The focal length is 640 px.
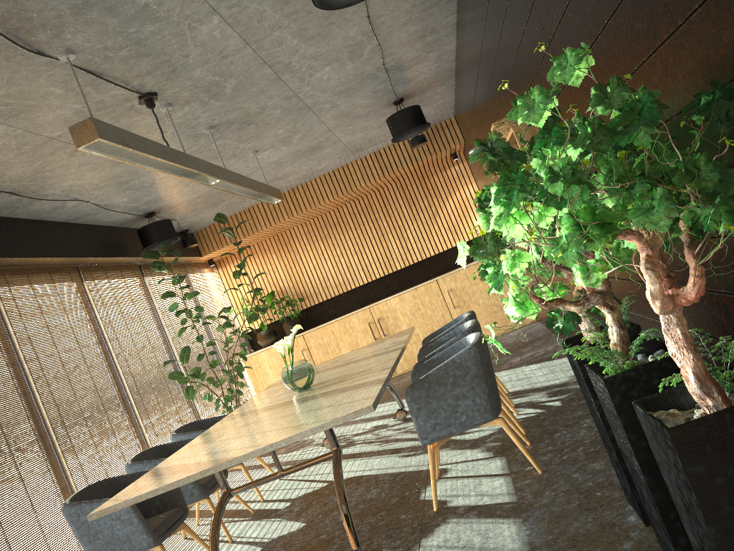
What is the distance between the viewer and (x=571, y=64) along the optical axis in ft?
6.03

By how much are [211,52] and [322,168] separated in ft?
17.1

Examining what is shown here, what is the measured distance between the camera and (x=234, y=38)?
14.6 ft

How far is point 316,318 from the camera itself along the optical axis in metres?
11.6

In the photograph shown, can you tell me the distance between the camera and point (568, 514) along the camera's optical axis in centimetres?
338

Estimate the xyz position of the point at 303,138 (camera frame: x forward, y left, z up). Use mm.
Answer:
(7631, 762, 1648)

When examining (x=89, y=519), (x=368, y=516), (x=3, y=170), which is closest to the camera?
(x=89, y=519)

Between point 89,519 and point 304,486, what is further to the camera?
point 304,486

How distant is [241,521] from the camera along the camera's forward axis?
5.81 metres

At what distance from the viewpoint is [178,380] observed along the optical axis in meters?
8.56

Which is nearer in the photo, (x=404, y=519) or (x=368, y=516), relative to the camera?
(x=404, y=519)

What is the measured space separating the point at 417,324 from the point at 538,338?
240cm

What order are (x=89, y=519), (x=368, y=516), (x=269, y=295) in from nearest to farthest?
(x=89, y=519)
(x=368, y=516)
(x=269, y=295)

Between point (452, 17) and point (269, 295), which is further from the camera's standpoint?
point (269, 295)

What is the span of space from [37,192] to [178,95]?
1857 millimetres

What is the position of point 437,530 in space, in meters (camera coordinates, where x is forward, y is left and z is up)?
(3.87, -0.43, -1.55)

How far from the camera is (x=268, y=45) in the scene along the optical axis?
477cm

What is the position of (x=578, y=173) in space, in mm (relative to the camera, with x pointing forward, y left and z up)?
(1636, -543, 261)

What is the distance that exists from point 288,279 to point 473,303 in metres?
3.35

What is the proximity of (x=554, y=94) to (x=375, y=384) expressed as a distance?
2778 mm

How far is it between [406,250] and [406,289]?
0.74m

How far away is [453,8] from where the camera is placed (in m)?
5.55

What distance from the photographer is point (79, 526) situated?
14.9ft
